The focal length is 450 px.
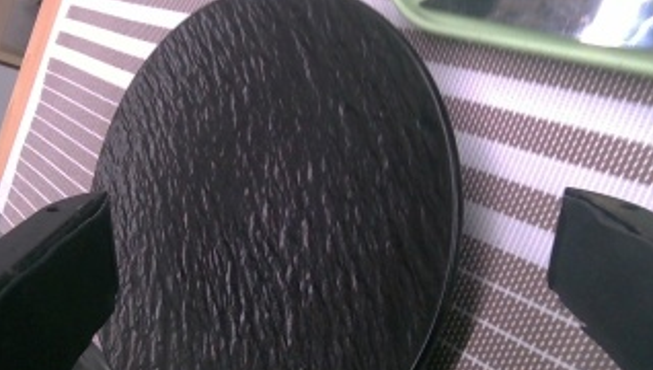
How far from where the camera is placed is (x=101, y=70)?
11.91 inches

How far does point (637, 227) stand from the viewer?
0.260 feet

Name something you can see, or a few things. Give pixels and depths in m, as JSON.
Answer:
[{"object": "plate", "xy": [282, 188], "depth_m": 0.195}, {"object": "knife blade", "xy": [557, 9], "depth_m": 0.153}]

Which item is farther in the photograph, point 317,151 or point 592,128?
point 317,151

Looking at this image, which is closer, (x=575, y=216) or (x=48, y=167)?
(x=575, y=216)

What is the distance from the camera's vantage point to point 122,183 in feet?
0.788

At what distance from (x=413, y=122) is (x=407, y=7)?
47 mm

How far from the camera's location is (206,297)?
0.207m

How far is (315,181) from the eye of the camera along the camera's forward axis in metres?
0.186

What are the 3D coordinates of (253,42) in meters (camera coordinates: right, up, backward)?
(-0.034, 0.067, -0.205)

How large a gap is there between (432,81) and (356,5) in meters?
0.046

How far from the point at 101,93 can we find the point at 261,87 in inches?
6.28

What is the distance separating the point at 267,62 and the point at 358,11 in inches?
2.03

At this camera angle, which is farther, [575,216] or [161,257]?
[161,257]

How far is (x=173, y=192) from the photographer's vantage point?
0.228 metres

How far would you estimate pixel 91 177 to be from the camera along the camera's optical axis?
11.53 inches

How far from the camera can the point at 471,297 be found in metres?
0.158

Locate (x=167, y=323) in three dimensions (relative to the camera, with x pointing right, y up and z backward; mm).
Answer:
(-78, -68, -212)
